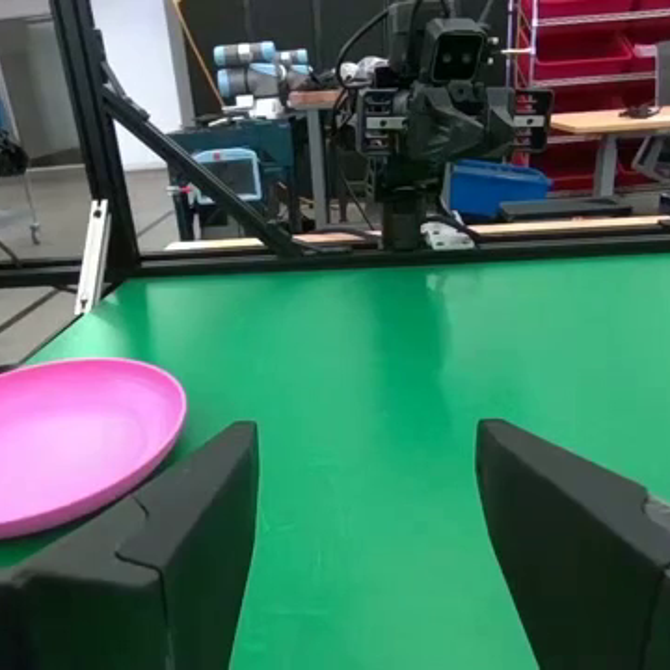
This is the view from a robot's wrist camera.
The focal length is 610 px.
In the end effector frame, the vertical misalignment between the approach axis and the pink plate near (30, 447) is sixteen centimetres down.
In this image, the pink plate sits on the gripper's left.
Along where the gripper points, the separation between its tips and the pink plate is twenty-seven centimetres.
